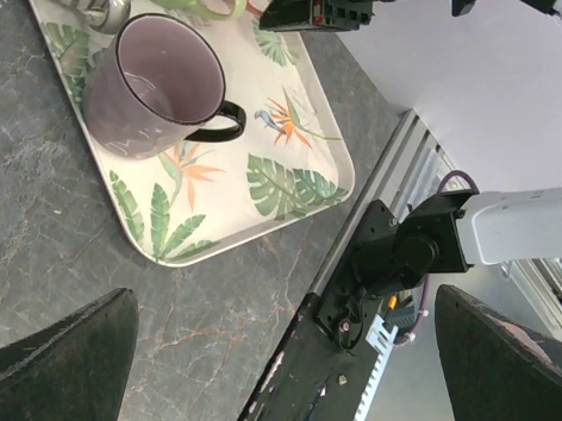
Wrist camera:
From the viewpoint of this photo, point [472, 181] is 0.815m away.
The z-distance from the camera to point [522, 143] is 0.742m.
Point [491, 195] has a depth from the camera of 0.479m.
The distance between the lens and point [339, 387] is 0.516m.
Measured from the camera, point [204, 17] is 0.539m away.
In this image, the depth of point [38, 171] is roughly 0.389m.
